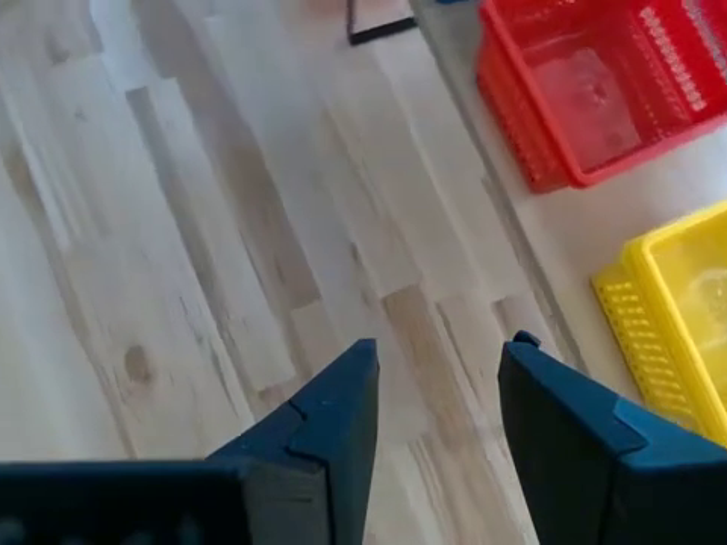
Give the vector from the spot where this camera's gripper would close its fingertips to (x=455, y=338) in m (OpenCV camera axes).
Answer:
(0.065, 0.040, 0.325)

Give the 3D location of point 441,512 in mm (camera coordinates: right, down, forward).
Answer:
(66, 201, 404)

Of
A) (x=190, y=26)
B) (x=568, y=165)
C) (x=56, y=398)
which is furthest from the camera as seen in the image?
(x=190, y=26)

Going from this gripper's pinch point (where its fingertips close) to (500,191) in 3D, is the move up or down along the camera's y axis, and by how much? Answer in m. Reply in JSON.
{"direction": "up", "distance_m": 0.070}

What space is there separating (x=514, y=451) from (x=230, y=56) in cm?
45.0

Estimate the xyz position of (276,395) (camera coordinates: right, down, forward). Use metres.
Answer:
(-0.070, 0.101, 0.403)

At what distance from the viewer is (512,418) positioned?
0.093 meters

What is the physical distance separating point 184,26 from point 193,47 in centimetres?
2.2

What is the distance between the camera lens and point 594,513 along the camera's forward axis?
0.064 metres

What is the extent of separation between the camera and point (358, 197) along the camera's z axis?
443mm

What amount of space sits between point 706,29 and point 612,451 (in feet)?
1.105

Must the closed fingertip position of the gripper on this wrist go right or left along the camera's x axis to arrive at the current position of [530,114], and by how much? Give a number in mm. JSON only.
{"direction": "right", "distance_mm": 72}

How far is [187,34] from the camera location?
1.468 feet

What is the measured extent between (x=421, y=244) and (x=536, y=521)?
0.368 m

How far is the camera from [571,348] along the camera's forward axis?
295mm

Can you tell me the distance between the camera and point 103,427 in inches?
14.99

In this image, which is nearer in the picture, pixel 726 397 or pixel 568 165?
pixel 568 165

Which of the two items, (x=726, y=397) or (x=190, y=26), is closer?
(x=726, y=397)

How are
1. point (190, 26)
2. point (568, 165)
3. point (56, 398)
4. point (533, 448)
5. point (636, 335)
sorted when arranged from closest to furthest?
point (533, 448)
point (568, 165)
point (636, 335)
point (56, 398)
point (190, 26)

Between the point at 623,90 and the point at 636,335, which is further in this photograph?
the point at 623,90

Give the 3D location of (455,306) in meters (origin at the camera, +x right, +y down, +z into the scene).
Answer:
(0.083, 0.031, 0.438)

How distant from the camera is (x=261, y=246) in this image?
42.3 centimetres

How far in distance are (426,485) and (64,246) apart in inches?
13.89

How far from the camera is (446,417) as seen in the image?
420 millimetres

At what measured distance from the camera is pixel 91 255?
40.2cm

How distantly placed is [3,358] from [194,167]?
0.671 feet

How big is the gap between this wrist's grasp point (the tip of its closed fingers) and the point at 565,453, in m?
0.040
